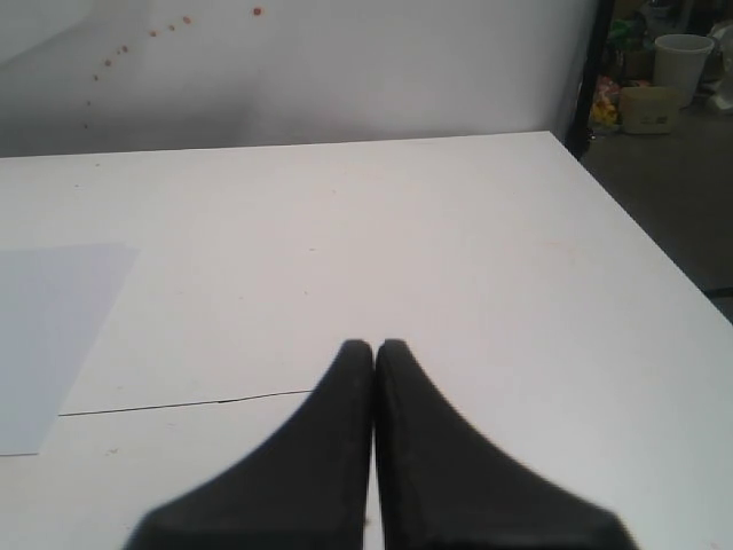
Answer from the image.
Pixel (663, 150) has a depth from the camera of 2488 mm.
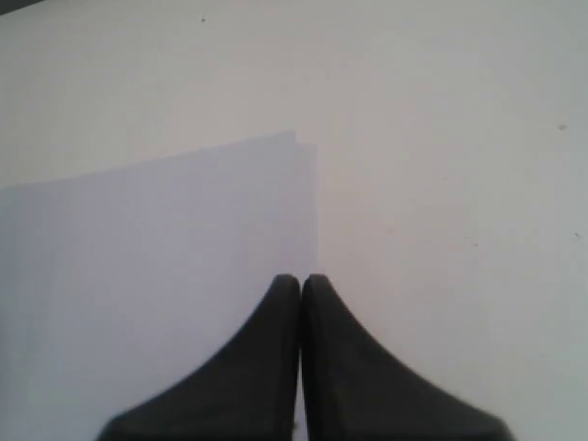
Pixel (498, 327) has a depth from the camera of 252 mm.
